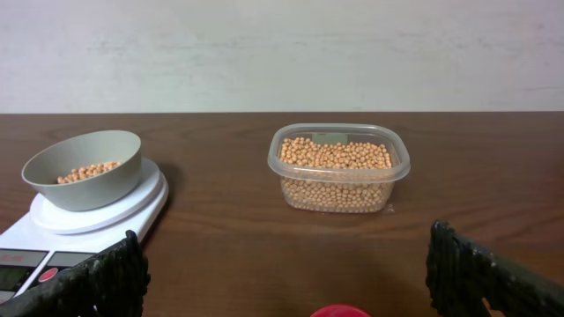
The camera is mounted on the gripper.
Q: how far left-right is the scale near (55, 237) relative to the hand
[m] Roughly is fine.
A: Left 0.24 m
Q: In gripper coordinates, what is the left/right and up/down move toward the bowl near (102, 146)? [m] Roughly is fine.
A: Left 0.23 m, then down 0.07 m
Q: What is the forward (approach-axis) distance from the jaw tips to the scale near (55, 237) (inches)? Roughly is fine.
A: 6 in
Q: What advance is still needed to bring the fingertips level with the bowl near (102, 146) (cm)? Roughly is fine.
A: 27 cm
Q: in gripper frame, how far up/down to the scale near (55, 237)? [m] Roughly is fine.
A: Down 0.13 m
